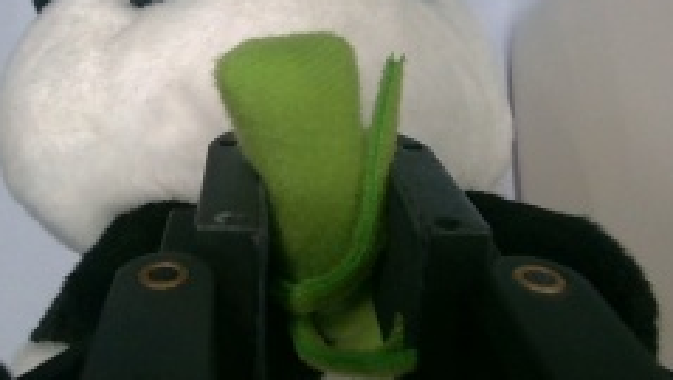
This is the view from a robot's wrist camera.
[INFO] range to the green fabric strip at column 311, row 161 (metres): 0.088
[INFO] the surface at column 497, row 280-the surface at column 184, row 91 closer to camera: surface at column 497, row 280
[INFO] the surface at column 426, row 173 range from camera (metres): 0.094
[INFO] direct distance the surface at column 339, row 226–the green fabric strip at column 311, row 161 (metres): 0.011
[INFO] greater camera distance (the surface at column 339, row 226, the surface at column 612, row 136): surface at column 612, row 136
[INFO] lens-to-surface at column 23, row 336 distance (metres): 0.220
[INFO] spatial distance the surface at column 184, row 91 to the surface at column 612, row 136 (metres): 0.141
